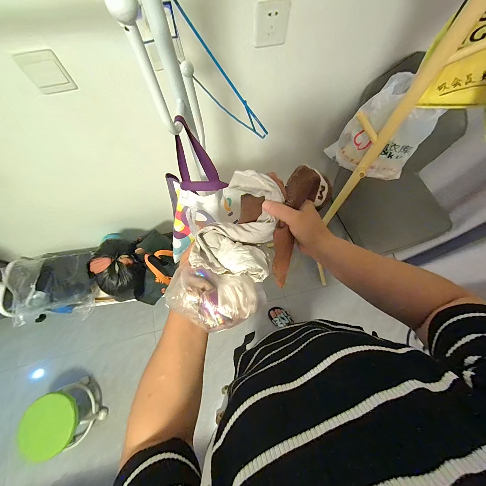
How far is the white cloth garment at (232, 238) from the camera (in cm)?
34.1
